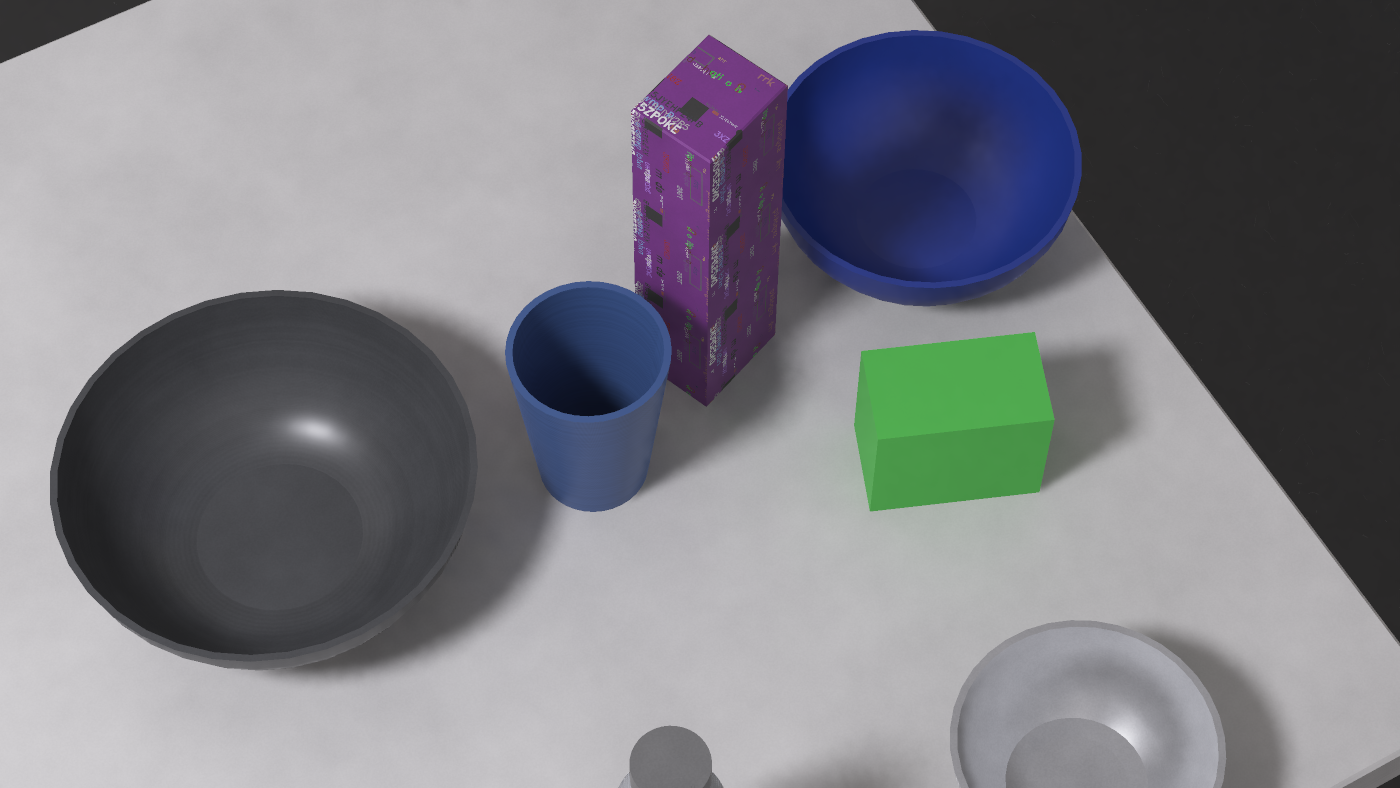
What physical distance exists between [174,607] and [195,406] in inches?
3.64

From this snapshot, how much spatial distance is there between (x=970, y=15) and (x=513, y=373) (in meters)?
1.339

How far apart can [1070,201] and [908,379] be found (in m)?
0.122

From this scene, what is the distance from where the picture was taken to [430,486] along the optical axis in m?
1.286

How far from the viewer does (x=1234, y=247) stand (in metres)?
2.386

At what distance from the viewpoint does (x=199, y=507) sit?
1.301 metres

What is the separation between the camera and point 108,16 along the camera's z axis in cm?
249.6

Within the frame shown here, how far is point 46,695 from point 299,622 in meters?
0.108

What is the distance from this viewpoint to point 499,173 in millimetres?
1397

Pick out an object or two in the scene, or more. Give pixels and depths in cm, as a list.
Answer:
- cup (590, 374): 130.1 cm
- bowl (264, 479): 130.9 cm

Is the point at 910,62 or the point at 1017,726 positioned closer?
the point at 1017,726

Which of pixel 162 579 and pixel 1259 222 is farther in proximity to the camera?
pixel 1259 222

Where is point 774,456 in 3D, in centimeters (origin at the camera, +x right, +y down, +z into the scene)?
(3.2, 2.7, 132.1)

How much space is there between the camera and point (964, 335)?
1.353 metres

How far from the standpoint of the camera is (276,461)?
1.313 metres

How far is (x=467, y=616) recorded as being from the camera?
1280 millimetres

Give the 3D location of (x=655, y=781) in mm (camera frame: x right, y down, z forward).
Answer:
(-16, 140, 1099)

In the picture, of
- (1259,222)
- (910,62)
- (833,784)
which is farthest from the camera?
(1259,222)
